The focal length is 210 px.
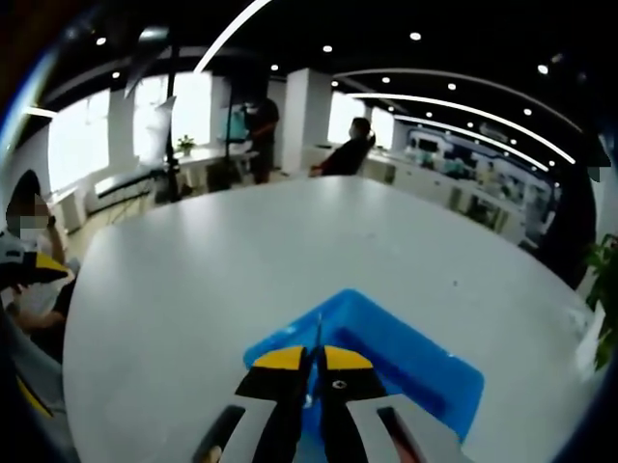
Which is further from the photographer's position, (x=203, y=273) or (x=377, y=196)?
(x=377, y=196)

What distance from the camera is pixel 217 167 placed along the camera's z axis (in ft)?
6.837

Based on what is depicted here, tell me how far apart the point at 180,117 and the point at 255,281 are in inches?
165.99

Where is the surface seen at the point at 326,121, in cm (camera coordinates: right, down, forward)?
(30.6, -249.0, 350.0)

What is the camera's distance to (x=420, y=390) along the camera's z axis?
0.467ft

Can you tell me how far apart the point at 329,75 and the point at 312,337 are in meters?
4.354

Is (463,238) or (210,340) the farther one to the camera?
(463,238)

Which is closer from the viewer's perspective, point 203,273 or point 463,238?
point 203,273

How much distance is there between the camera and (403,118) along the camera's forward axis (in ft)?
15.269

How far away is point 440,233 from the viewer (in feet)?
1.601

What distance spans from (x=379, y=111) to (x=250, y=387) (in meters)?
6.301

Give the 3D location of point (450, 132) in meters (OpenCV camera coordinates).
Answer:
(3.737, -3.075, 3.926)

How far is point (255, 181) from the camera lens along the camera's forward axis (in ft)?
7.963

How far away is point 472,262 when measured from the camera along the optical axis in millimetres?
369

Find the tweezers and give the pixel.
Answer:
(318, 333)

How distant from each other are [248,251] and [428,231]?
17.68 inches

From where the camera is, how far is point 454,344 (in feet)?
0.627

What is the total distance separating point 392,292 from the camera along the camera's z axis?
27.6 centimetres
